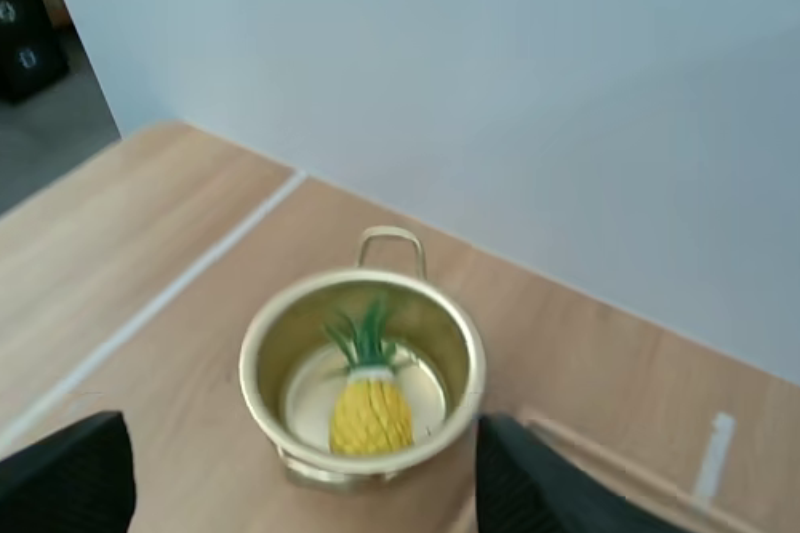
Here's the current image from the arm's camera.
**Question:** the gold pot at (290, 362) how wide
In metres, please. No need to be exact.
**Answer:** 0.16 metres.

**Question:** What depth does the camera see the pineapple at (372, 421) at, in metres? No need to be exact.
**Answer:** 0.40 metres.

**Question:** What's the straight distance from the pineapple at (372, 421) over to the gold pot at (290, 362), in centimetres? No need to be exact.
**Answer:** 10 centimetres.

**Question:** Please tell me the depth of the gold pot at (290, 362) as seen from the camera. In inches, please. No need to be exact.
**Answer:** 19 inches.

